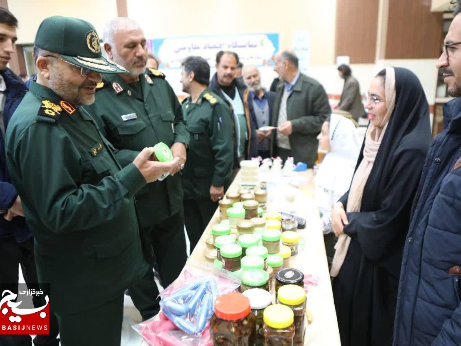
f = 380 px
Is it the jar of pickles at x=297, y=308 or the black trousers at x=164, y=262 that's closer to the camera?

jar of pickles

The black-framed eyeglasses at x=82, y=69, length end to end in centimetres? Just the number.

13.4

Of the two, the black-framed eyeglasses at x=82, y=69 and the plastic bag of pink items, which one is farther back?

black-framed eyeglasses

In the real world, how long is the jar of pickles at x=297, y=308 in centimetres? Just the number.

13.4

